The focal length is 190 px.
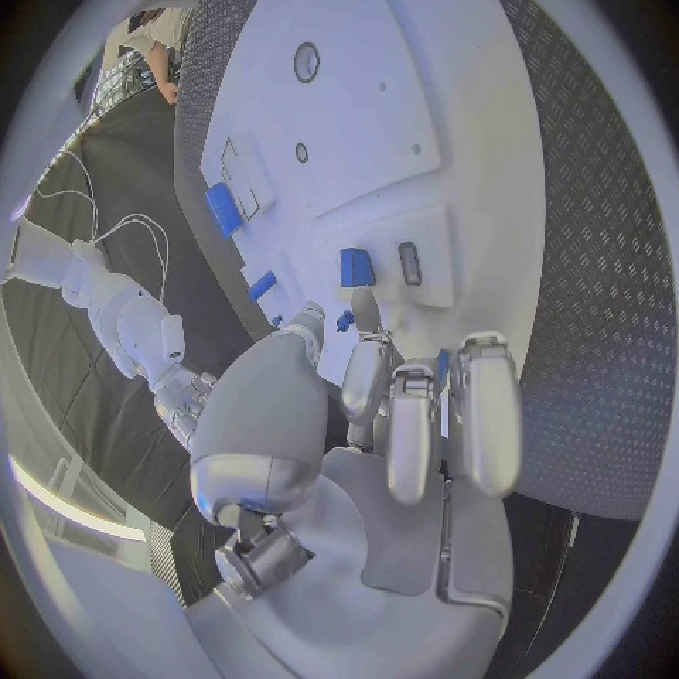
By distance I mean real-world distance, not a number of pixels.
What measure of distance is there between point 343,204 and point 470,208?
3.26 inches

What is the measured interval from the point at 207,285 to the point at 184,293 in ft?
0.40

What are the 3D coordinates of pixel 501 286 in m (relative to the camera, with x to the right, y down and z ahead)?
(0.092, -0.026, 0.087)

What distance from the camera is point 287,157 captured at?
0.12m

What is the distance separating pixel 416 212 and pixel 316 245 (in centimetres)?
10.2

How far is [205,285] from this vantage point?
776 mm

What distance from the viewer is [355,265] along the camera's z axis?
0.13 m

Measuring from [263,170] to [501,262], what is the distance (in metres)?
0.21

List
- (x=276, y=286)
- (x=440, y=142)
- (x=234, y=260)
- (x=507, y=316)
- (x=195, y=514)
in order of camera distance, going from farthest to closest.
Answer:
(x=195, y=514) → (x=234, y=260) → (x=276, y=286) → (x=507, y=316) → (x=440, y=142)

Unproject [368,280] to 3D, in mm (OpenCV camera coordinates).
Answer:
(19, -37, 138)

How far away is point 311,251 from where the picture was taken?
0.587 feet

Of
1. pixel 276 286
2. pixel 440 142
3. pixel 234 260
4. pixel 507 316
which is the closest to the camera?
pixel 440 142

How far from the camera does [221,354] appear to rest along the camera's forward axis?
2.853ft

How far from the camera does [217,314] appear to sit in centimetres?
83.0

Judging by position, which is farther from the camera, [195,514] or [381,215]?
[195,514]

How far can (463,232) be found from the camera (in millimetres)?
87

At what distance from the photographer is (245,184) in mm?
156

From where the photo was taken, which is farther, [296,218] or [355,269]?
[296,218]

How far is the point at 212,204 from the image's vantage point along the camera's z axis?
0.655 feet

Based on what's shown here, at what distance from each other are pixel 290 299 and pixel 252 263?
0.304 feet

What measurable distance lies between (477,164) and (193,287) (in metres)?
1.05

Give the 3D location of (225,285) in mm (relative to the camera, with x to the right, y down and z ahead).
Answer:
(-355, -141, 508)

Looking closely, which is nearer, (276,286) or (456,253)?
(456,253)
